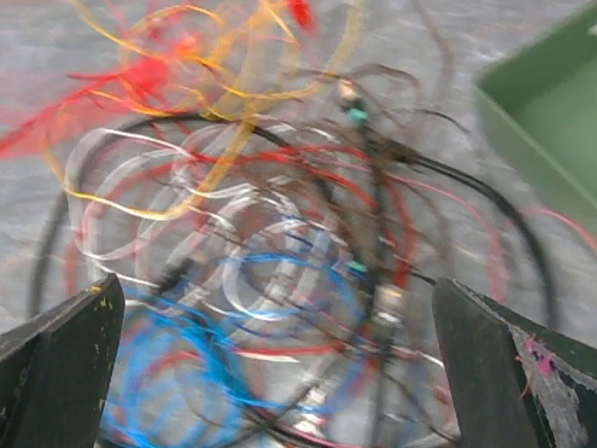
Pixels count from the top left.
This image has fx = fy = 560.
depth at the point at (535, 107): 37 cm
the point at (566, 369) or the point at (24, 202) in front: the point at (566, 369)
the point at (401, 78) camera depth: 42 cm
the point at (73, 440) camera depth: 11 cm
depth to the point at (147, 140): 47 cm
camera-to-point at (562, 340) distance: 10 cm
